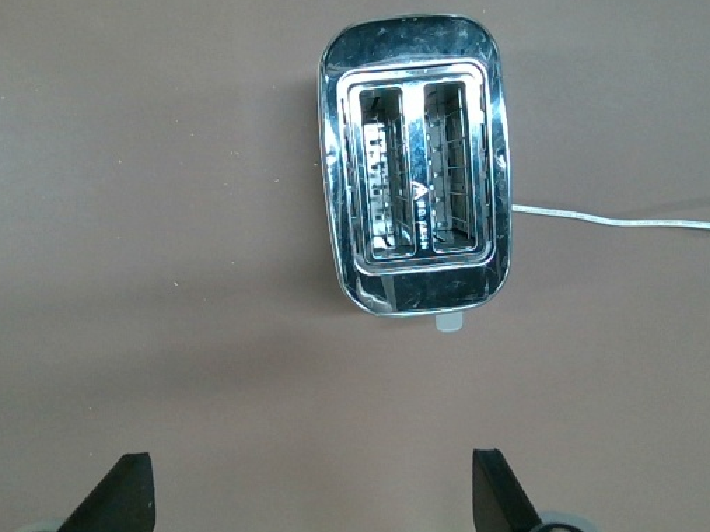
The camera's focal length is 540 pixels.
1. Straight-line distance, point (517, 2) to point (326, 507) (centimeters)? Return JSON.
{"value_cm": 64.7}
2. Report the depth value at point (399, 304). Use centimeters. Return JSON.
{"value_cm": 46.8}
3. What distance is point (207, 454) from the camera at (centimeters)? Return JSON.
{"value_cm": 67.8}
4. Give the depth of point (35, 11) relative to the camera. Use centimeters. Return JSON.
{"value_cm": 59.3}
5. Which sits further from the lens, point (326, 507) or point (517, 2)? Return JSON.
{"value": "point (326, 507)"}
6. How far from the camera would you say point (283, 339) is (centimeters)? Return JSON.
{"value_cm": 65.6}
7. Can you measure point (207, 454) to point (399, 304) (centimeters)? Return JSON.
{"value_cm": 36.8}
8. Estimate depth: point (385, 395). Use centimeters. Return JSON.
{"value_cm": 67.0}
